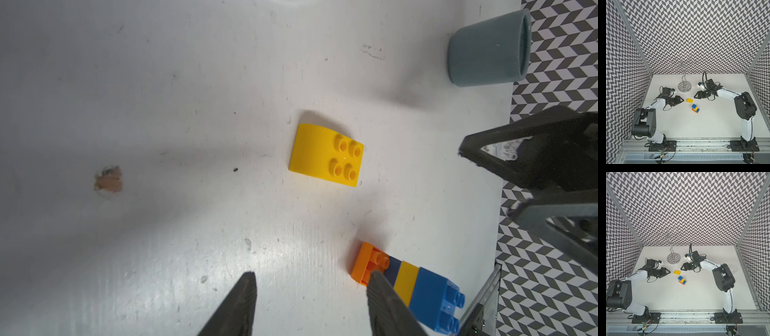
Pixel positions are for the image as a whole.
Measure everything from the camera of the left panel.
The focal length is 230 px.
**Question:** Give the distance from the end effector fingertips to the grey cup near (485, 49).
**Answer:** Around 13.3 inches.

